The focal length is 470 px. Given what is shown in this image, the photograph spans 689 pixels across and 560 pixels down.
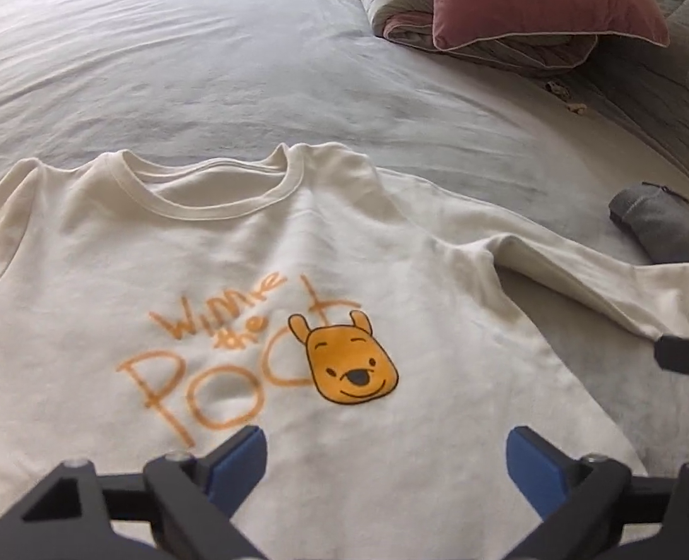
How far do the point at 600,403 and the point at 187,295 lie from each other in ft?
0.85

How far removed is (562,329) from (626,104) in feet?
2.63

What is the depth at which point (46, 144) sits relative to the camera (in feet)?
1.11

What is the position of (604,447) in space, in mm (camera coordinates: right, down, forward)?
(145, 93, 224)

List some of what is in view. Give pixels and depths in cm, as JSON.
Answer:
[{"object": "bed", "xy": [202, 67], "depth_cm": 52.7}, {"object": "cream shirt", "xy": [240, 332], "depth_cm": 24.2}]

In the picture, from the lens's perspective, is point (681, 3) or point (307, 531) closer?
point (307, 531)

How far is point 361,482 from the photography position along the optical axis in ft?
0.63

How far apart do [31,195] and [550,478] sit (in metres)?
0.32

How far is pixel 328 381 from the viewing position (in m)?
0.23

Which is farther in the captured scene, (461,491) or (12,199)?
(12,199)

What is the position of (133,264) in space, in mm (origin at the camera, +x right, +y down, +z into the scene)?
(-124, -11, 258)

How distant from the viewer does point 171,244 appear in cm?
27.7

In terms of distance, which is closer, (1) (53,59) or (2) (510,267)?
(2) (510,267)

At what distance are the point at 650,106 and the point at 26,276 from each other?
103.4 centimetres

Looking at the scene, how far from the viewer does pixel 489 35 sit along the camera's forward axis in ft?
2.28

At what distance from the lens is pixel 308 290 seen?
0.877 ft

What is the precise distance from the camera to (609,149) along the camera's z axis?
65.6cm

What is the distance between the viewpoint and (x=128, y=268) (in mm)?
255
